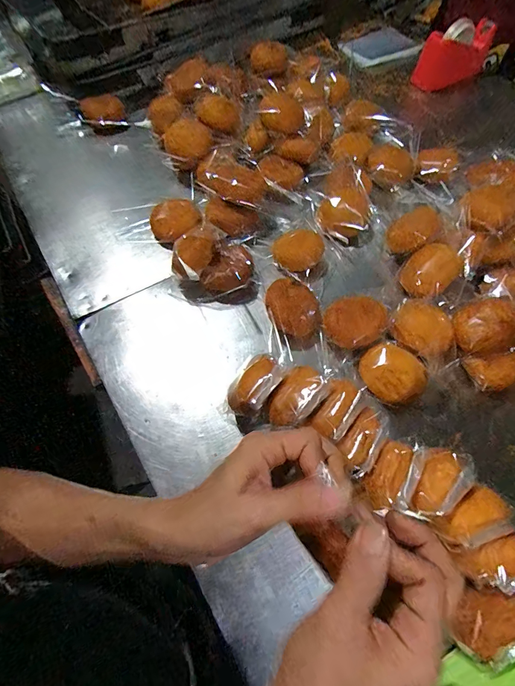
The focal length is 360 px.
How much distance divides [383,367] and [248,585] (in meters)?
0.325

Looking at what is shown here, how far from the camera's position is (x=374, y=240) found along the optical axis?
66.8cm

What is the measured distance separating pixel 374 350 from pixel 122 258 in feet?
1.527

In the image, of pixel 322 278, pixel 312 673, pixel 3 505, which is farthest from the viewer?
pixel 322 278

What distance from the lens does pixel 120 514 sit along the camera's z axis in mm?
253

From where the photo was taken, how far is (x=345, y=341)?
537 millimetres

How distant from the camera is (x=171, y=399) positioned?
0.532 meters

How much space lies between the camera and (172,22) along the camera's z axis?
77.5 centimetres

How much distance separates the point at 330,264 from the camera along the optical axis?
25.21 inches

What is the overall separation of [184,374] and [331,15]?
1275mm

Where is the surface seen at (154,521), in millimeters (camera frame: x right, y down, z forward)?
(-69, 119, 241)

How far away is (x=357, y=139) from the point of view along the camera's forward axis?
77.3 centimetres

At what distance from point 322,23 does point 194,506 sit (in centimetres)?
145.1

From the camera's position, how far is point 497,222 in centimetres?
58.0

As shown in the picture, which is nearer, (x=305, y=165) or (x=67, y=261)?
(x=67, y=261)

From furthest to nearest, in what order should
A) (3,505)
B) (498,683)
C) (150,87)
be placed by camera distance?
1. (150,87)
2. (498,683)
3. (3,505)

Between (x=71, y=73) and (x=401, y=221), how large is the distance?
827 mm

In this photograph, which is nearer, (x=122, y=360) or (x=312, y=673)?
(x=312, y=673)

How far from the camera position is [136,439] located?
19.93 inches

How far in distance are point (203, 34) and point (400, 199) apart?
2.016 ft

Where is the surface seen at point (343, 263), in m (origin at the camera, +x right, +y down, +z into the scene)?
(0.155, -0.144, 0.649)

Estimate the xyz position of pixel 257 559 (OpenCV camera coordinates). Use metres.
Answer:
(0.000, 0.259, 0.432)

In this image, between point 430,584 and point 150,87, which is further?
point 150,87
